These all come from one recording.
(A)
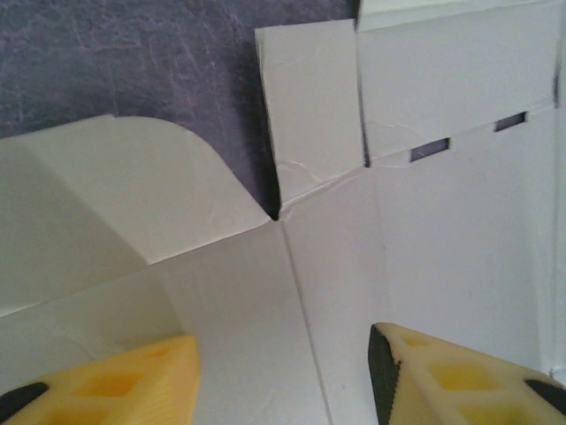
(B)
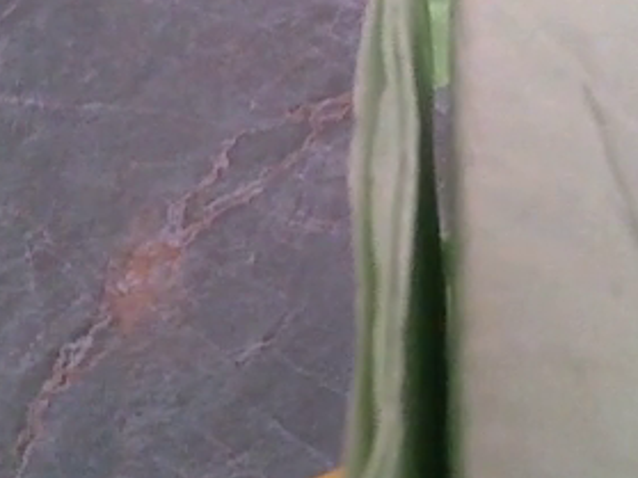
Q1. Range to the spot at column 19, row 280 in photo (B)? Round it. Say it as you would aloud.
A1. Fifteen centimetres.

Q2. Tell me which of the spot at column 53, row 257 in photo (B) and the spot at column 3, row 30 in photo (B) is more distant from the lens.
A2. The spot at column 3, row 30 in photo (B).

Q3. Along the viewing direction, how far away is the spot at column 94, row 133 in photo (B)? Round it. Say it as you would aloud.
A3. Sixteen centimetres.

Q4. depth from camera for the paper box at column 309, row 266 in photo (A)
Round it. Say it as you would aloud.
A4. Eleven centimetres.

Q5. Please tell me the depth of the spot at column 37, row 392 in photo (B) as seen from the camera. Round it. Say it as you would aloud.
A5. Fourteen centimetres.

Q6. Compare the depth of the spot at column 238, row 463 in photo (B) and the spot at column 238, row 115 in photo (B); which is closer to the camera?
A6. The spot at column 238, row 463 in photo (B).

